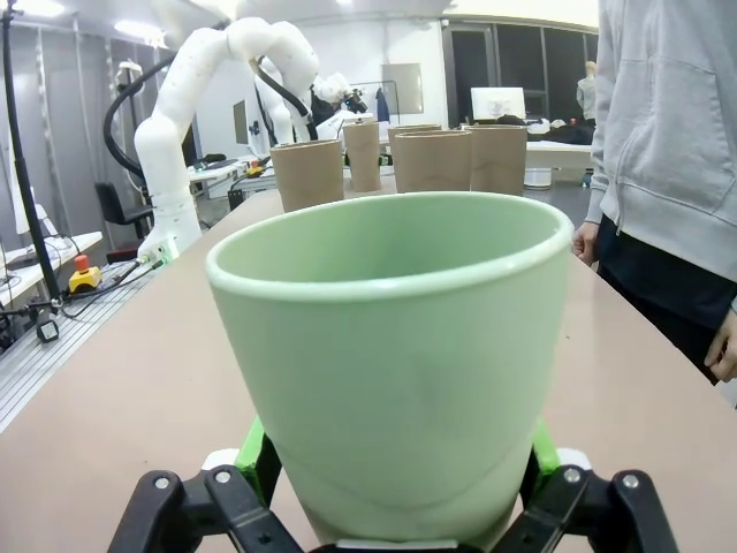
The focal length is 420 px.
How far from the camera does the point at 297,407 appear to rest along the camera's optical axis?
0.07m

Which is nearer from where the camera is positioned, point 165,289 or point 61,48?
point 165,289

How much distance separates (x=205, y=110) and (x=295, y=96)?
3255mm

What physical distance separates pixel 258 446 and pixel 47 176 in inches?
165.36

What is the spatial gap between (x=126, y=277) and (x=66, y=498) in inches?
33.14

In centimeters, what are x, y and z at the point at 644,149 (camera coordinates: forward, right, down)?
(47.7, 39.2, -19.9)

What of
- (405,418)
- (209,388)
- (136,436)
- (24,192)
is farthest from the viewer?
(24,192)

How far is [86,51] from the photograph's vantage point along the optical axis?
323.7cm

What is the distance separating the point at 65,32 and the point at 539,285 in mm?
4961

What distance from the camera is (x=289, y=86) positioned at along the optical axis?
1.00m

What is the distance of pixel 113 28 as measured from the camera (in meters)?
3.55

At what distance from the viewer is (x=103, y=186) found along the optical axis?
2780mm

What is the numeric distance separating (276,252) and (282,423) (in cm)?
5.0

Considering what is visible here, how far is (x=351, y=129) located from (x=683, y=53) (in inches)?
29.13

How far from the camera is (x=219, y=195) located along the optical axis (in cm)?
259.6

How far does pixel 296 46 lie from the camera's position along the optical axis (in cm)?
92.7

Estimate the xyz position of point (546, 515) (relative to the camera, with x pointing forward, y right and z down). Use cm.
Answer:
(7.4, 3.8, 4.8)

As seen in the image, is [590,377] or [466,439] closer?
[466,439]

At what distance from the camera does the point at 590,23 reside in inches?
181.63

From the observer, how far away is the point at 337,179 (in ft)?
1.57

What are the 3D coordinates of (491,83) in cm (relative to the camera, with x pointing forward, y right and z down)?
(519.6, 171.8, -289.4)

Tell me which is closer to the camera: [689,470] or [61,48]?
[689,470]

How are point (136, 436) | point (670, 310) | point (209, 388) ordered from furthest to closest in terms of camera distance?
point (670, 310) → point (209, 388) → point (136, 436)
